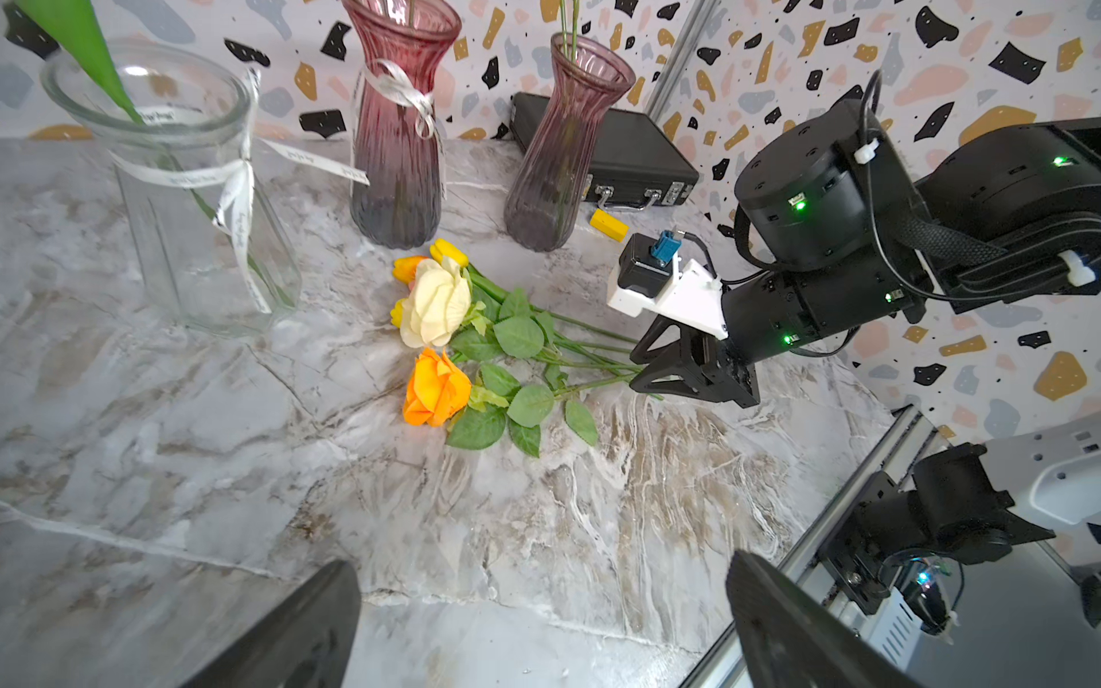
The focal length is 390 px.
**Would the white rose make it through a 3.6 cm-wide passage? (yes/no)**
no

**Tell me how long the white rose is, end to end. Tell me briefly.**
Estimated 8.4 cm.

**What depth does the camera see the big leaf at pixel (533, 402) at? Tell me briefly.**
Looks like 38.4 cm.

